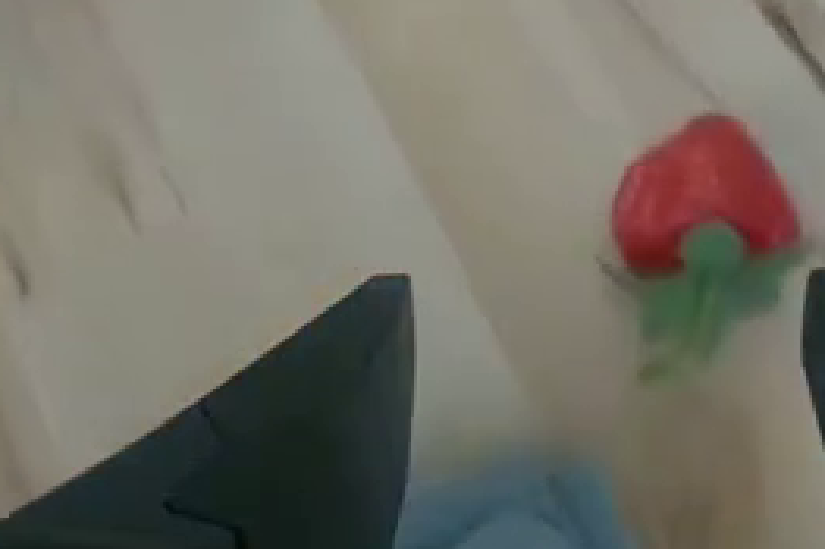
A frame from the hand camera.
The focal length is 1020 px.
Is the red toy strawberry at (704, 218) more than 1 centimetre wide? Yes.
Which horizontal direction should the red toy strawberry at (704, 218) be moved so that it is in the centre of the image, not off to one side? Left.
